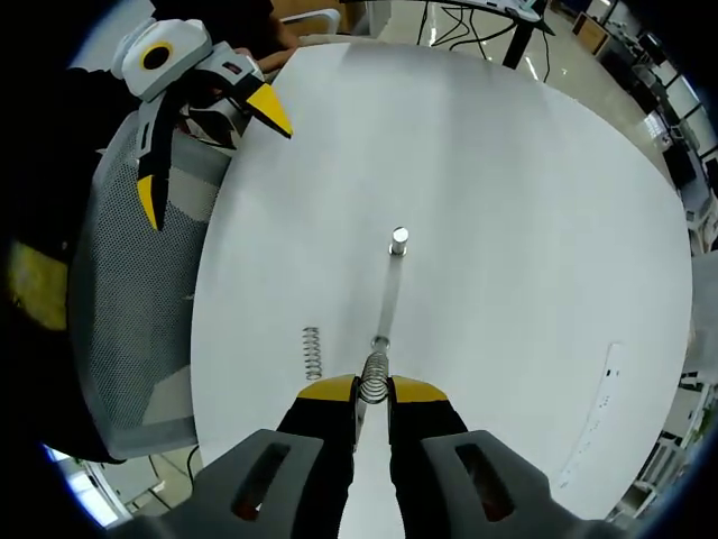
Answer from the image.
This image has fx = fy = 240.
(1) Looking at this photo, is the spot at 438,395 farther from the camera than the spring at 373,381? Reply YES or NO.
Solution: NO.
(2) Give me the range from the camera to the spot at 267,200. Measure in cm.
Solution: 24cm.
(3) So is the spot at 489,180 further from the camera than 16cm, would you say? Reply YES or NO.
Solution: YES.
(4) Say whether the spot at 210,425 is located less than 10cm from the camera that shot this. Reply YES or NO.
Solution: NO.
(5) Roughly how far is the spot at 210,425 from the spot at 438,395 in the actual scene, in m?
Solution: 0.32m.
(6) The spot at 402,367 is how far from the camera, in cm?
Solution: 21cm.
